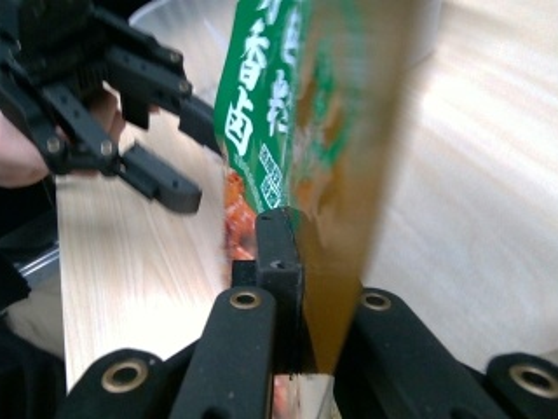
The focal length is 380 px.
**If I'm looking through this camera, how far away is pixel [11, 343] in centimetres? Round it. Number only.**
32

**Find which of pixel [546, 313] and pixel [546, 96] lies farther from the camera.**
pixel [546, 96]

**Depth comparison between pixel [182, 137] and pixel [464, 226]: which is farther?**
pixel [182, 137]

**Does pixel [443, 299] lie beyond 8 centimetres of the camera?**
yes

**From the camera's point of view, is pixel [30, 339] more than 21 centimetres away?**
yes

**how far is it pixel [182, 137] to pixel [443, 299]
Answer in centimetres. Round it. Number only.**
26

